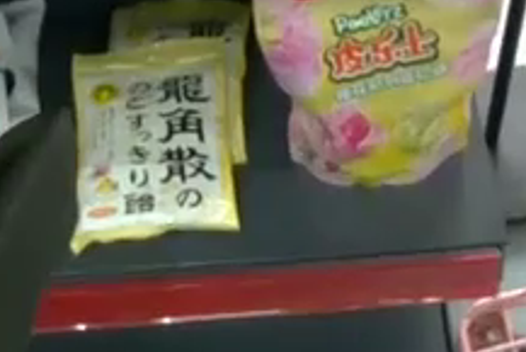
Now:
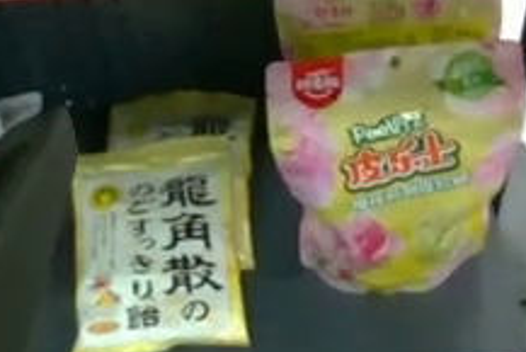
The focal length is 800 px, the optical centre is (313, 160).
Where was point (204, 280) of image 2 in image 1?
[198, 170]
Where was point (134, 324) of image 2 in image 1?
[131, 209]
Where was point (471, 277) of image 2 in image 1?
[454, 173]
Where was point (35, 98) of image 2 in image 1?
[38, 2]
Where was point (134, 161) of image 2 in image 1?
[133, 61]
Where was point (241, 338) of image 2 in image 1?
[231, 224]
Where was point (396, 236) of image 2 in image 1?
[379, 127]
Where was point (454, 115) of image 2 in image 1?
[433, 6]
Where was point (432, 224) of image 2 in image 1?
[414, 116]
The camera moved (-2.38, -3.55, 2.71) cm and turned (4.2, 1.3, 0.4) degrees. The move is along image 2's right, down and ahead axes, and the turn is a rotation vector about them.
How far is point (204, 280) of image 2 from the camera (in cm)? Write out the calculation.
In image 1: (198, 170)
Lens distortion: small
With the camera's turn undone = (198, 170) rotated by (-4.2, -1.3, -0.4) degrees = (179, 230)
Disparity in y = 230 - 280 = -50 px
Pixels from centre = 230 - 160 = 70 px
Depth = (focal length * move down - pixels from centre * move ahead) / disparity = (800 * (-3.55) - 70 * 2.71) / (-50) = (-2840 - 189.7) / (-50) = -3029.7 / (-50) = 60.6 cm
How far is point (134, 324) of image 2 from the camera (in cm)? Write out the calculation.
In image 1: (131, 209)
Lens distortion: small
With the camera's turn undone = (131, 209) rotated by (-4.2, -1.3, -0.4) degrees = (111, 270)
Disparity in y = 270 - 324 = -54 px
Pixels from centre = 270 - 160 = 110 px
Depth = (focal length * move down - pixels from centre * move ahead) / disparity = (800 * (-3.55) - 110 * 2.71) / (-54) = (-2840 - 298.1) / (-54) = -3138.1 / (-54) = 58.1 cm
